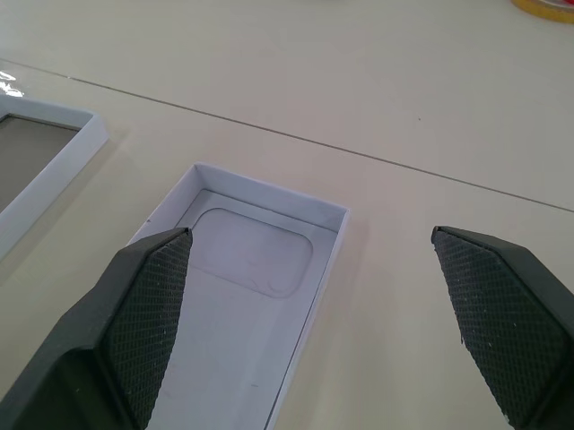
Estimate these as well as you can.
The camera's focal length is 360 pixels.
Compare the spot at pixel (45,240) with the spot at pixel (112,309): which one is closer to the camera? The spot at pixel (112,309) is in front.
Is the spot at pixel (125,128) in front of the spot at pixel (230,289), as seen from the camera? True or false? False
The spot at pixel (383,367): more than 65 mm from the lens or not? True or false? True
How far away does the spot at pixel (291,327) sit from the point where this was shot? It's about 170 mm away.
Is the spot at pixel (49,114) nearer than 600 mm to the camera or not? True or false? True
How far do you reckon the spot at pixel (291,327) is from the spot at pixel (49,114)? About 240 mm apart.
